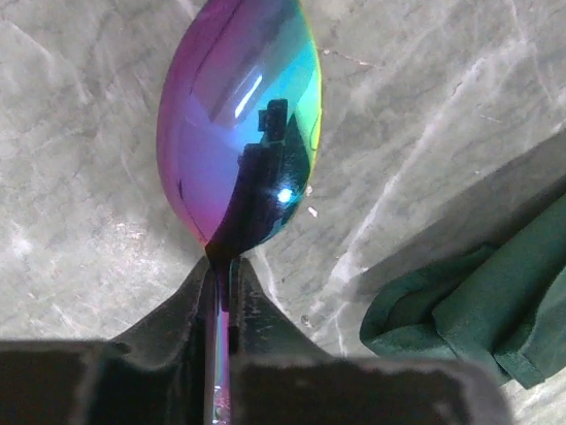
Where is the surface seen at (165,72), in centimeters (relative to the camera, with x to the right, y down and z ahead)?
(-3.0, -3.6, 11.2)

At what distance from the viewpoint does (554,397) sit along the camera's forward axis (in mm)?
254

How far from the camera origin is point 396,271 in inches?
6.77

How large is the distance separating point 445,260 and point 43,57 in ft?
0.49

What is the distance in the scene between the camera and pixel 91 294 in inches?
5.75

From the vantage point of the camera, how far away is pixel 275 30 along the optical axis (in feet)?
0.33

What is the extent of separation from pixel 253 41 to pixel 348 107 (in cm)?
4.1

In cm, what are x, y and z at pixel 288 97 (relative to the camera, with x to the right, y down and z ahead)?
(0.1, -2.6, 10.0)

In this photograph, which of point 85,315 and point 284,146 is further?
point 85,315

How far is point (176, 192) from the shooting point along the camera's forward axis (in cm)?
11.6

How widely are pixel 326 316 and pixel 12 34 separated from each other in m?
0.14

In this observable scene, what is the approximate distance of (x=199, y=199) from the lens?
0.11m

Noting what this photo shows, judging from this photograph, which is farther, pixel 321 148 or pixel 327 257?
pixel 327 257

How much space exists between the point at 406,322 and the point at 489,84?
0.268 ft

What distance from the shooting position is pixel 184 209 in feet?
0.38

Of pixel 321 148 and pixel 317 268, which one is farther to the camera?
pixel 317 268

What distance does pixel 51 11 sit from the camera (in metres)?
0.10

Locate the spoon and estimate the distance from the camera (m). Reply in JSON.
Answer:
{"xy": [237, 117], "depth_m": 0.102}
